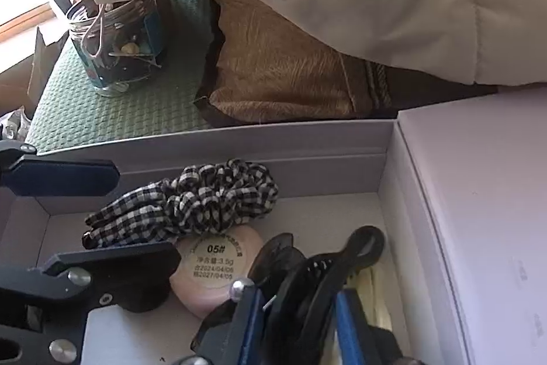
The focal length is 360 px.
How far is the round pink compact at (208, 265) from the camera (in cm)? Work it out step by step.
Actual size ≈ 5.0 cm
Opposite edges: (173, 293), (255, 229)
Apparent size = √((255 - 173)² + (293 - 229)²) = 104 px
Depth = focal length × actual size / apparent size = 360 × 5.0 / 104 = 17.3 cm
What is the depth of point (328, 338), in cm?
12.8
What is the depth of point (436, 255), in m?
0.129
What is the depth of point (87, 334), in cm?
16.0
